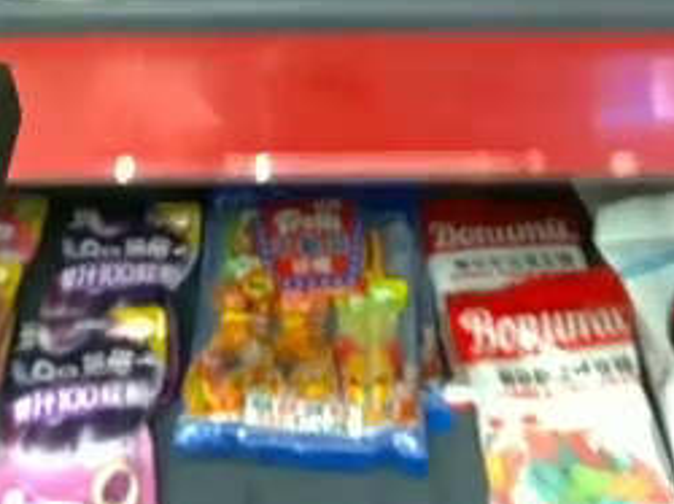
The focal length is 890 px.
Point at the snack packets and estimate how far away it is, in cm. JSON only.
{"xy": [300, 354], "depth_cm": 59.0}
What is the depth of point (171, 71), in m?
0.243
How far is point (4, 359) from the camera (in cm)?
60.9
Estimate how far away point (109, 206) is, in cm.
69.5
